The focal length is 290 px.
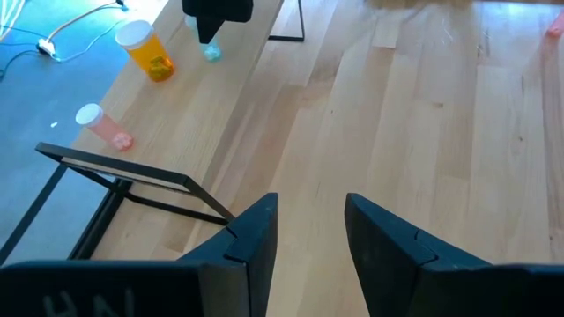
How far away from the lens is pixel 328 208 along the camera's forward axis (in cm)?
42.0

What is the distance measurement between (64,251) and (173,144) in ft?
4.389

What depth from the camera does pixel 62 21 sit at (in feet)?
7.142

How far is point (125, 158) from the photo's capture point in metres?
0.336

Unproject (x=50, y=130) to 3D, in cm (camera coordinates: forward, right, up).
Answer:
(164.1, -136.0, 17.8)

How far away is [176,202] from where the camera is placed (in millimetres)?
463

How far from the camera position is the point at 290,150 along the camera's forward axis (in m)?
0.477

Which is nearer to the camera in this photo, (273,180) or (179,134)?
(179,134)

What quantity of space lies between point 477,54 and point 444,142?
0.668 feet

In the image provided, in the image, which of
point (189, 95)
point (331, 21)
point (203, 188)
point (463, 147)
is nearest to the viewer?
point (203, 188)

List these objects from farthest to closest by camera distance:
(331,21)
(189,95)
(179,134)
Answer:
(331,21) → (189,95) → (179,134)

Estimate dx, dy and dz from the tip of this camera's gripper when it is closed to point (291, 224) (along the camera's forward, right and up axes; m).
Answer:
(0.308, 0.000, -0.074)

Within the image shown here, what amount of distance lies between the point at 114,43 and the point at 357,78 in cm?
204.0

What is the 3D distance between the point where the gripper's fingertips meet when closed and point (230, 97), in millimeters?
279

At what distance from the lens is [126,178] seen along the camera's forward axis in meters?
0.325

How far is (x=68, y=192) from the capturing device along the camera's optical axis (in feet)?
4.659

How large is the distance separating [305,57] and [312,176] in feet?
0.862

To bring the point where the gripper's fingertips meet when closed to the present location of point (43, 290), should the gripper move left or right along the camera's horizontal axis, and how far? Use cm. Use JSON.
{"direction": "left", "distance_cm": 4.0}

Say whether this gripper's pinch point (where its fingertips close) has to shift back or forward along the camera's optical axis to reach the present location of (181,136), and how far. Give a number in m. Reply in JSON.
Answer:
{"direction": "forward", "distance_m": 0.229}

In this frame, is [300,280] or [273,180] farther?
[273,180]

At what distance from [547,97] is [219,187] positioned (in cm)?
54.0

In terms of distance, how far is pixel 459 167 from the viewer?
41.5 centimetres

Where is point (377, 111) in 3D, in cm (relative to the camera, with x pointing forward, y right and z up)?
(48.5, 15.9, 8.5)

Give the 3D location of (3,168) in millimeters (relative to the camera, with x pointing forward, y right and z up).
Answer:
(1557, -1551, -41)

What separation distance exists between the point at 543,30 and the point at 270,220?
2.230 ft

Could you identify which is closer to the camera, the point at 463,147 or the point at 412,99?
the point at 463,147

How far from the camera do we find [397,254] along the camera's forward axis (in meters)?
0.067
